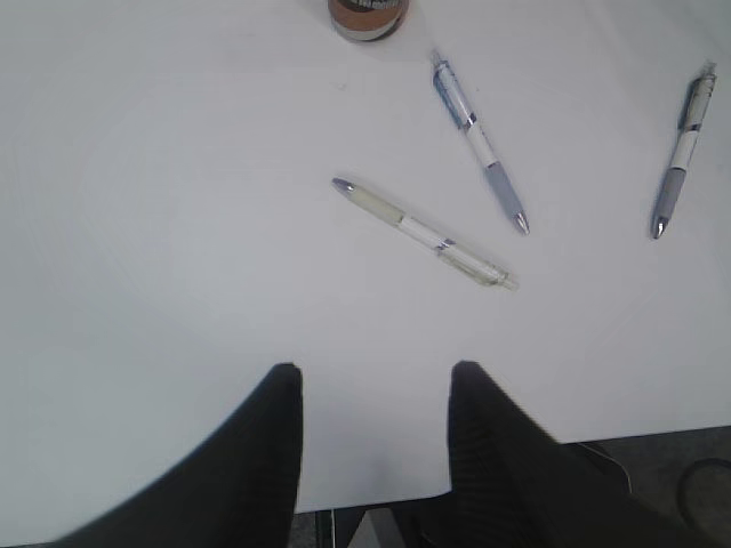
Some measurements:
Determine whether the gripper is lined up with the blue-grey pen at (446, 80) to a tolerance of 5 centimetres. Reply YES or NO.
NO
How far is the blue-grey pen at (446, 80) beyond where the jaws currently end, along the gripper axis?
About 31.7 centimetres, forward only.
